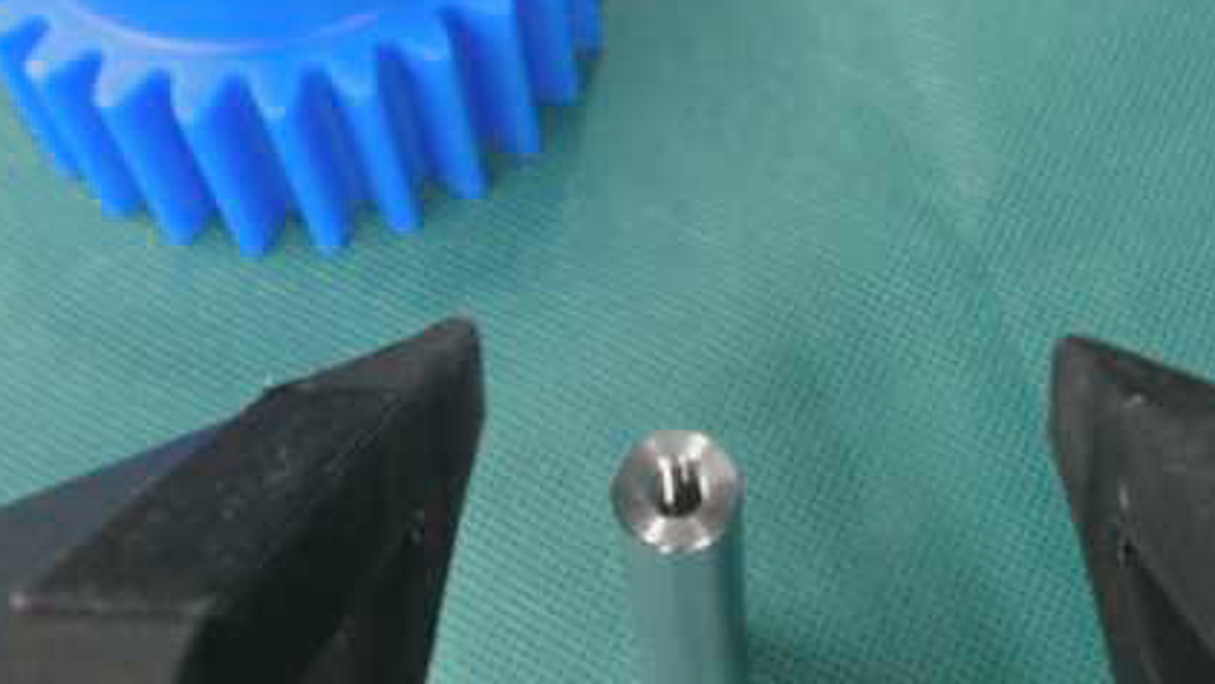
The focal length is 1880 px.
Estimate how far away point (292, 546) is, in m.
0.109
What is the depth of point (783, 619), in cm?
21.1
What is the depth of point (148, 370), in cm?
22.8
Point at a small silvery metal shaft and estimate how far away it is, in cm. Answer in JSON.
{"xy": [682, 575], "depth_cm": 16.9}
